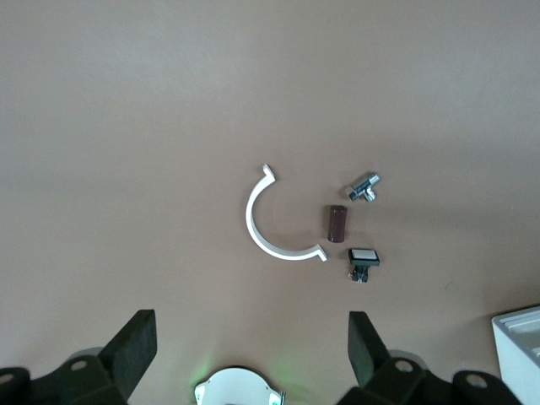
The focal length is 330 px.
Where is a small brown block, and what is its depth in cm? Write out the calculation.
Position in the image: (337, 224)
Endpoints: (335, 242), (338, 205)
Apparent size = √((338 - 335)² + (242 - 205)²) = 37 px
Real size ≈ 6.5 cm
Depth = focal length · real size / apparent size = 330 · 6.5 / 37 = 58.0 cm
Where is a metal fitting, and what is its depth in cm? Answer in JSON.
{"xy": [365, 187], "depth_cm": 54.1}
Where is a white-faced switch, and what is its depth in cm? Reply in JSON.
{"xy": [363, 260], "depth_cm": 56.9}
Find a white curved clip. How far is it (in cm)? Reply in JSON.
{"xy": [263, 243], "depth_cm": 58.6}
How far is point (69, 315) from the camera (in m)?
0.678
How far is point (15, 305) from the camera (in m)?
0.676
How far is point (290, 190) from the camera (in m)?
0.570
